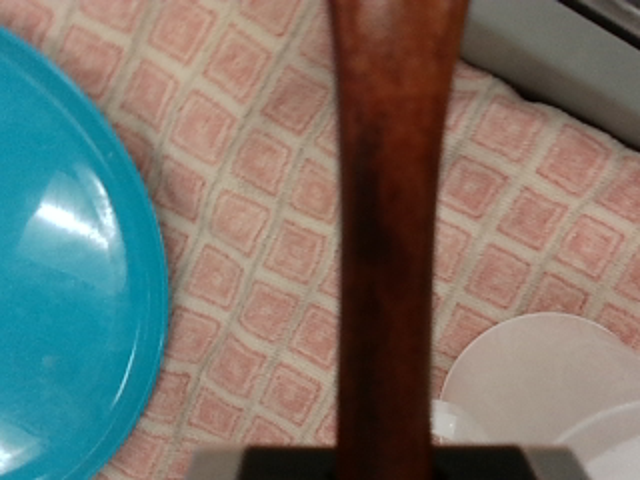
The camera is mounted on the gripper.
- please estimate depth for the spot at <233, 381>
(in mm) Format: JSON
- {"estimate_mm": 210}
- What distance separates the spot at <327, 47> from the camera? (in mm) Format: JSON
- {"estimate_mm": 188}
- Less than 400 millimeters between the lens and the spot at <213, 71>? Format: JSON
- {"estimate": true}
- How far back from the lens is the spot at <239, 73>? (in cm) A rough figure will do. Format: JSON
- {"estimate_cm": 19}
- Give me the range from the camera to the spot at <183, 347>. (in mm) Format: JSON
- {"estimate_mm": 210}
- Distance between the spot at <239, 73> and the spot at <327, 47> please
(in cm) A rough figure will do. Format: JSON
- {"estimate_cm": 3}
